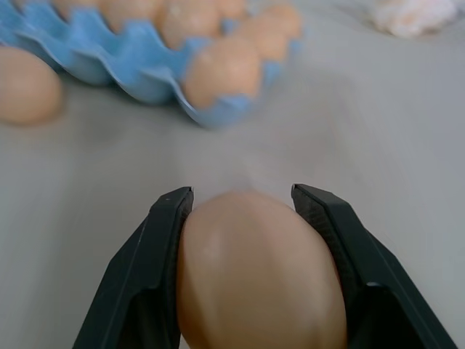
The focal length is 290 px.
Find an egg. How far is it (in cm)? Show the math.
Location: (257, 285)
Opposite edges: (177, 270), (336, 270)
Span in pixels = 336 - 177 = 159 px
Physical span ~ 3.6 cm
Depth = focal length * physical span / span in pixels = 290 * 3.6 / 159 = 6.6 cm
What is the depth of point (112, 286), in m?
0.057
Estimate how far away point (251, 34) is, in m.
0.193
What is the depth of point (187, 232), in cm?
7.2
